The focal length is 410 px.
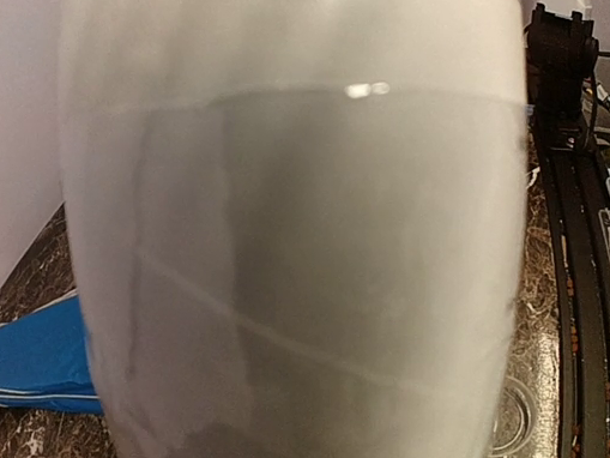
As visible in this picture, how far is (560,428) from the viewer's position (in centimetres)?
24.5

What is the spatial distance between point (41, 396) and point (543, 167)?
597 mm

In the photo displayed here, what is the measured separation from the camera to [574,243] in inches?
13.64

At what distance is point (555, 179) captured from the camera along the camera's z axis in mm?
408

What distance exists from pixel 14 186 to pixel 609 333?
0.797m

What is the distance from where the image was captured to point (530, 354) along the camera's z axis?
0.955 feet

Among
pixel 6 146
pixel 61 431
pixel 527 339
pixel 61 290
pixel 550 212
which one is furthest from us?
pixel 6 146

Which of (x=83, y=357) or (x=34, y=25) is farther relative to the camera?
(x=34, y=25)

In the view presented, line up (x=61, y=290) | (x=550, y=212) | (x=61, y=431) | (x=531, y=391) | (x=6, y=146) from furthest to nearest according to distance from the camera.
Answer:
(x=6, y=146) > (x=61, y=290) > (x=550, y=212) > (x=61, y=431) > (x=531, y=391)

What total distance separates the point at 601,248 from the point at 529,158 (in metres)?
0.150

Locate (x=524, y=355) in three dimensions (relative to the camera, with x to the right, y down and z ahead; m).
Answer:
(0.178, 0.104, 0.292)

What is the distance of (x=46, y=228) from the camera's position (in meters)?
0.576

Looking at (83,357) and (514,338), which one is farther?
(83,357)

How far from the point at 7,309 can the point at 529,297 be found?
635 millimetres

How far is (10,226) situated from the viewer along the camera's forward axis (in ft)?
1.800

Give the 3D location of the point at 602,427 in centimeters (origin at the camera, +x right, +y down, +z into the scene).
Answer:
(22.5, 15.3, 23.1)

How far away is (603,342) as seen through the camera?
28.1 centimetres

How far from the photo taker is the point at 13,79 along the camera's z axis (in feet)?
1.716

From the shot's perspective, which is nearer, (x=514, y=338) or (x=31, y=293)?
(x=514, y=338)

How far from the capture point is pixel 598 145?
42.1 cm

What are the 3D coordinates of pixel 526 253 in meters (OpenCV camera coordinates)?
(0.213, 0.025, 0.356)

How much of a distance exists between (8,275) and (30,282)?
0.104 metres

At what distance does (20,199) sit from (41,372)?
36.3 cm
